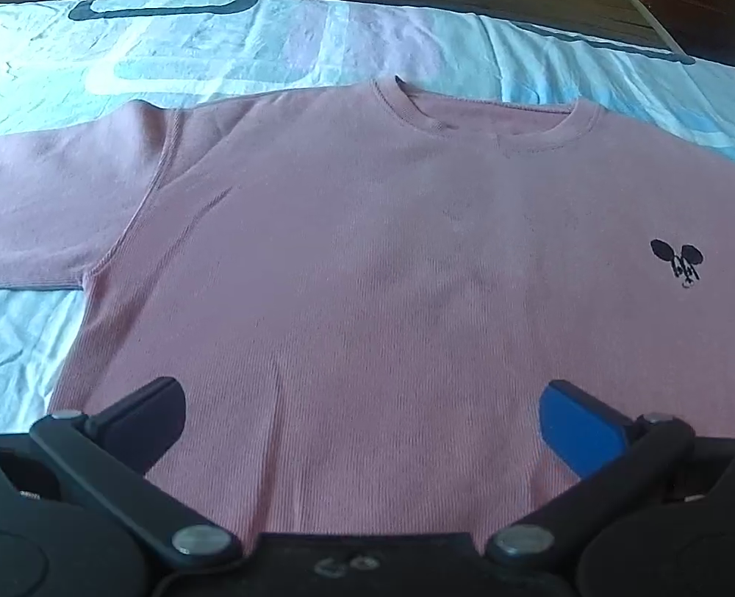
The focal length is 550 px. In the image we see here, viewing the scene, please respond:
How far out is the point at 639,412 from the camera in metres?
0.268

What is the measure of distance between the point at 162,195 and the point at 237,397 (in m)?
0.167

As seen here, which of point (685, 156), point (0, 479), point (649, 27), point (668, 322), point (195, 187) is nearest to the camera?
point (0, 479)

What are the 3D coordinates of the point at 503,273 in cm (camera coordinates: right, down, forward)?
(8.3, -1.4, 32.6)

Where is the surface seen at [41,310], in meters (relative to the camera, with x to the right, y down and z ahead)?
(-0.200, 0.011, 0.295)

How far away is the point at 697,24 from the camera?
2.599m

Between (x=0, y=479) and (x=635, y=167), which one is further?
(x=635, y=167)

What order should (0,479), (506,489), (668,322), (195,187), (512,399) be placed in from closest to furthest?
(0,479)
(506,489)
(512,399)
(668,322)
(195,187)

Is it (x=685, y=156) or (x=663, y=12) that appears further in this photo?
(x=663, y=12)

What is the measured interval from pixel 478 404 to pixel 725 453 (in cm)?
18.9

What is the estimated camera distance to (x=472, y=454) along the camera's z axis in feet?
0.827

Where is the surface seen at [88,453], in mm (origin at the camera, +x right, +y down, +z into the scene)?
(-47, 27, 82)

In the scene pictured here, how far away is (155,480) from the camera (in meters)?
0.237

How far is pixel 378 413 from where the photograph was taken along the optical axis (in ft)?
0.873

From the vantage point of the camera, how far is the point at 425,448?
0.834ft

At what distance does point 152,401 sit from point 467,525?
163mm

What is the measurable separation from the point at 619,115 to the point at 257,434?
0.408 meters

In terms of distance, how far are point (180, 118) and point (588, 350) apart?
347mm

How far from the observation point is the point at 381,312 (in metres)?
0.305

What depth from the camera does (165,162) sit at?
37.7 cm

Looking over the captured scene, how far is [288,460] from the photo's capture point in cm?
24.8

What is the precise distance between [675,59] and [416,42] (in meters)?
0.334

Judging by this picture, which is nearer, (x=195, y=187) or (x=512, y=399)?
(x=512, y=399)
